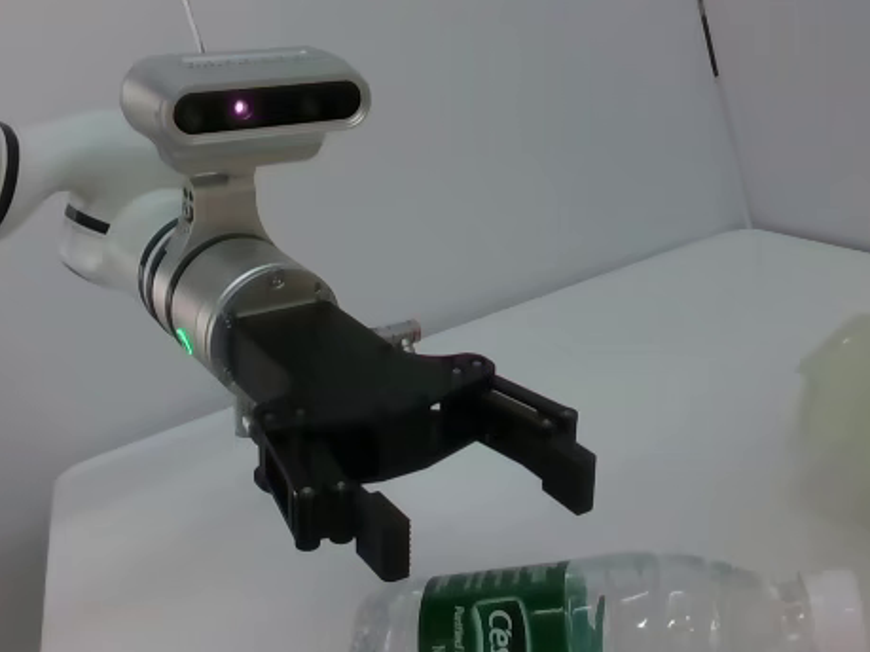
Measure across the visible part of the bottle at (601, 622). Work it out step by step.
True size ~ 17.5 cm
Edges: (357, 622), (863, 622)
Size in the image = 863 - 357 = 506 px
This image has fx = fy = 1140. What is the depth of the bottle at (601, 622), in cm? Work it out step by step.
Depth = focal length * true size / size in the image = 1140 * 17.5 / 506 = 39.4 cm
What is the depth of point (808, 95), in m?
0.844
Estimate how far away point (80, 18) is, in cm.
81.8
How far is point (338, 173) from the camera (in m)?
0.887
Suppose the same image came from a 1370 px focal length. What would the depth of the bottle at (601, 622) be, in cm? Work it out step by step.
Depth = focal length * true size / size in the image = 1370 * 17.5 / 506 = 47.4 cm
